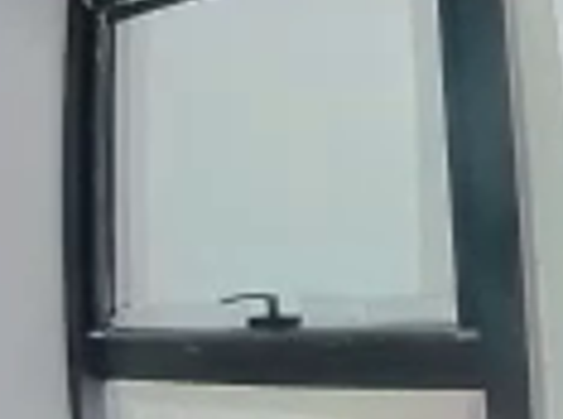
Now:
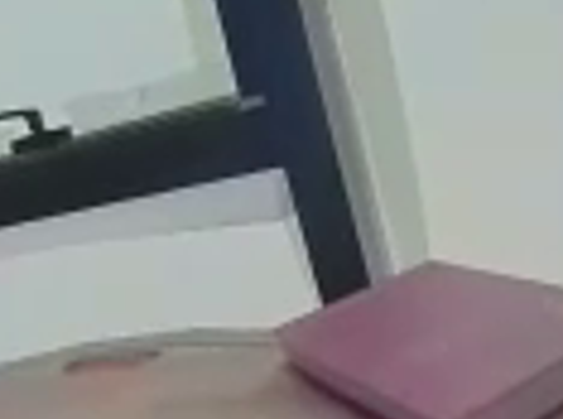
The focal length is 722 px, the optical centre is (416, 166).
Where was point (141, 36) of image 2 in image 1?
[379, 257]
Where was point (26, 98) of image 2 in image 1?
[268, 285]
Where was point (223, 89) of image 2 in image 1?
[443, 317]
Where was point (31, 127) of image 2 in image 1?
[268, 309]
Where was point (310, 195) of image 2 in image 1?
out of view
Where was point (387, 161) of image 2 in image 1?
out of view
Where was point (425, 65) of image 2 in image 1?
out of view
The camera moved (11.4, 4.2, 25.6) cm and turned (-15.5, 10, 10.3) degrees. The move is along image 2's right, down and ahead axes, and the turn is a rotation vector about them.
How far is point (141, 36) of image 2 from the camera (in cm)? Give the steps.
Match in image 1: (379, 257)
Lens distortion: too large to triangulate
Depth by eye: about 103.0 cm
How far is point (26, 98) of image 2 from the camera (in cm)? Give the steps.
Match in image 1: (268, 285)
Lens distortion: too large to triangulate
Depth by eye: about 108.7 cm
